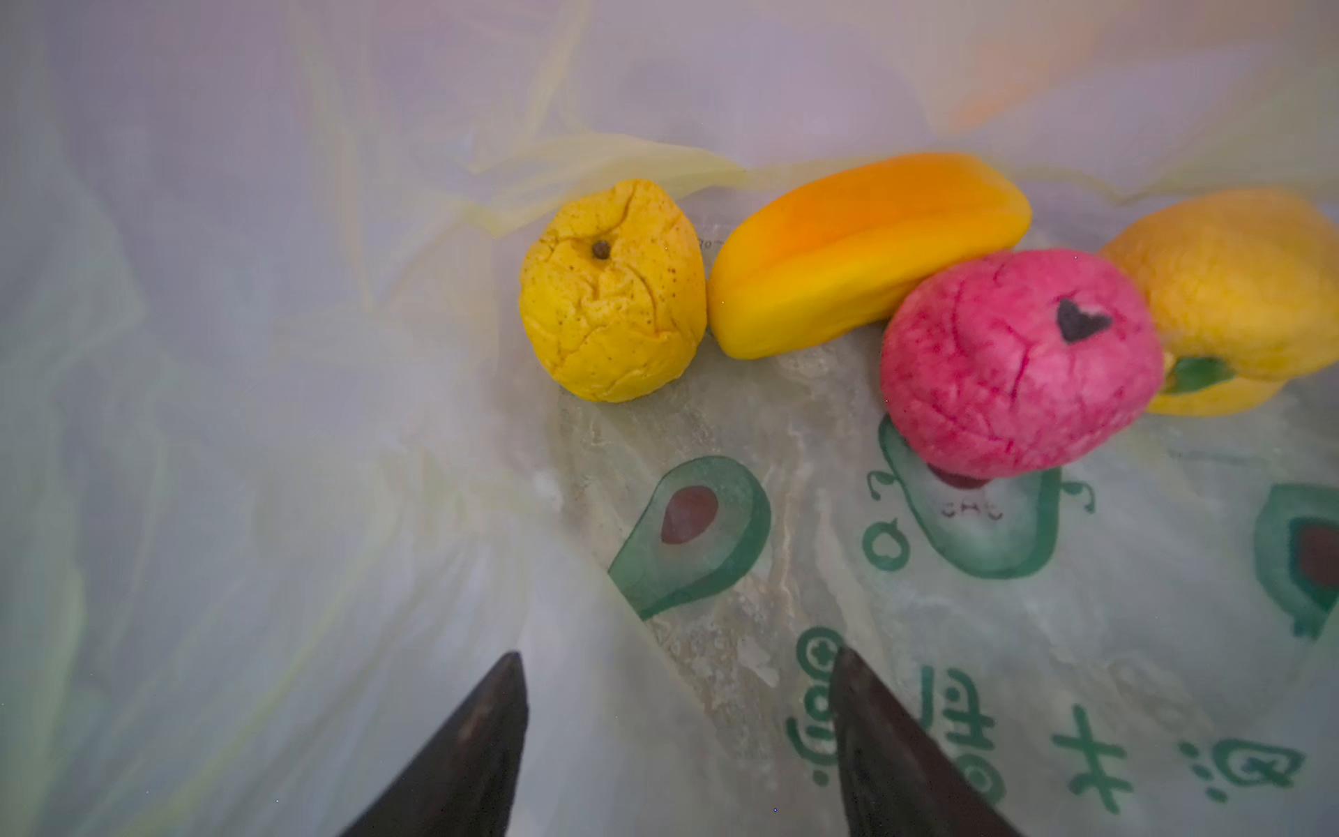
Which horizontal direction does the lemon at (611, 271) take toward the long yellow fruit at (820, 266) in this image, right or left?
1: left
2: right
2: right
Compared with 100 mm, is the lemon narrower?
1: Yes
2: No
1: Yes
